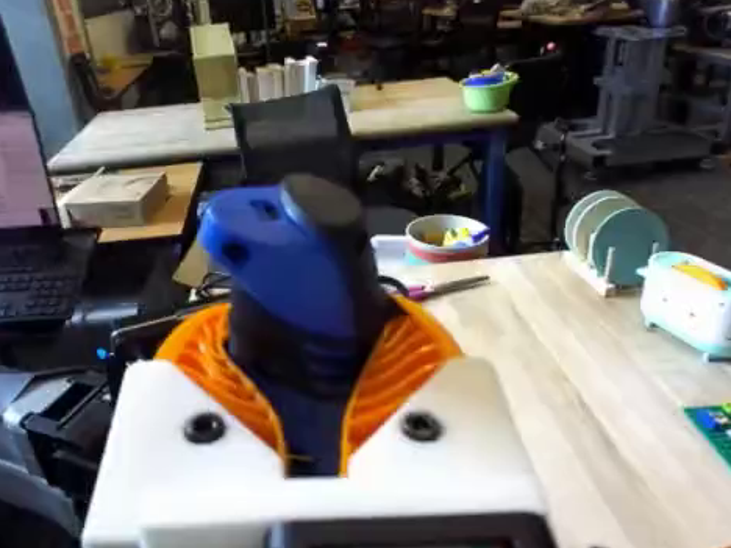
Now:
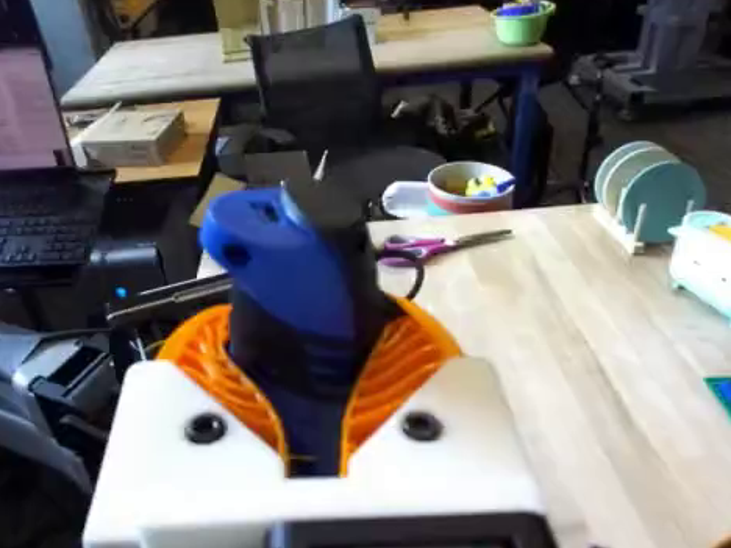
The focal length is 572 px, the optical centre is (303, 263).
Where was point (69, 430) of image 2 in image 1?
[61, 465]
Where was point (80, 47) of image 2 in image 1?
[65, 118]
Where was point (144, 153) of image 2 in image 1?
[127, 214]
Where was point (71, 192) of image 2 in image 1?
[55, 250]
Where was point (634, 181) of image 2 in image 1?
[602, 226]
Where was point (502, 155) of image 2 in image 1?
[475, 214]
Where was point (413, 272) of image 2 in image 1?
hidden
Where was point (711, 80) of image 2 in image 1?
[666, 143]
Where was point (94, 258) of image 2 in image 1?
[76, 315]
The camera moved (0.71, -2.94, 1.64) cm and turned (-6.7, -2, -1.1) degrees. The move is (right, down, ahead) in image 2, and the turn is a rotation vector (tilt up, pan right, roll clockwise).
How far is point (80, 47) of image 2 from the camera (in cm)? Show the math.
Match in image 1: (65, 118)
Lens distortion: small
Corrected for the turn = (65, 118) rotated by (6.7, 2, 1.1) degrees = (83, 42)
Shift in y = 42 − 47 = -5 px, too small to triangulate
Depth ≈ 318.7 cm
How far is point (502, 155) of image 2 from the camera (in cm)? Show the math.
Match in image 1: (475, 214)
Lens distortion: small
Corrected for the turn = (475, 214) rotated by (6.7, 2, 1.1) degrees = (502, 148)
Shift in y = 148 − 155 = -7 px, too small to triangulate
Depth ≈ 280.5 cm
